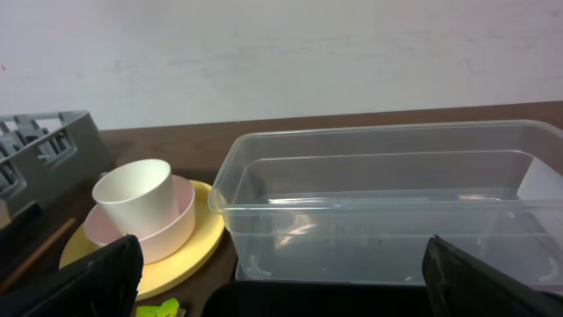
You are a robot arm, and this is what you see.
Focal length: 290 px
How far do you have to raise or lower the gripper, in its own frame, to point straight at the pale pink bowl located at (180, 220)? 4.6 inches down
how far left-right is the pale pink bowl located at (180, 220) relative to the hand 4.2 inches to the left
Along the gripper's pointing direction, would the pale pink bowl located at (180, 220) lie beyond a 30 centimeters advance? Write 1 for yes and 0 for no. 0
